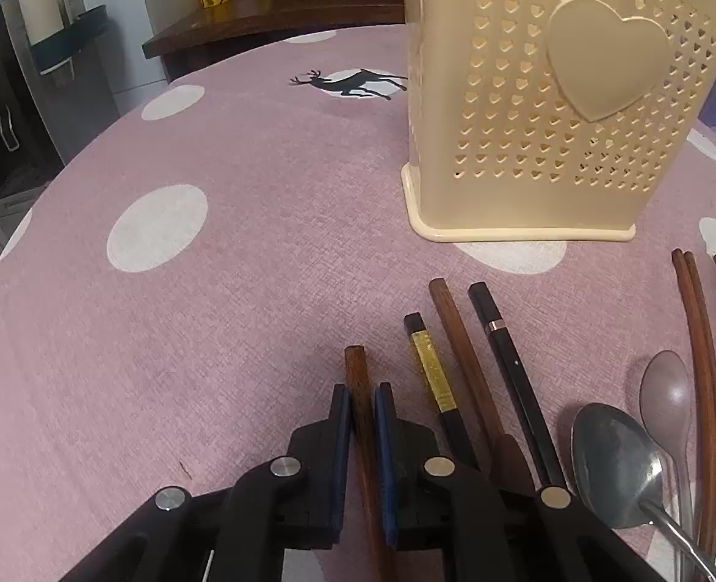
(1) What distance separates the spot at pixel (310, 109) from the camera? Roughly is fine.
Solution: 0.26 m
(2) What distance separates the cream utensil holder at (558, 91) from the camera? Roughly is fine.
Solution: 0.11 m
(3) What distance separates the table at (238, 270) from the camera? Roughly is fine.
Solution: 0.17 m
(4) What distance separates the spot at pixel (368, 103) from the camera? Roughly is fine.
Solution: 0.26 m
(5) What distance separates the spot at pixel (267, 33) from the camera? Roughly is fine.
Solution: 0.58 m
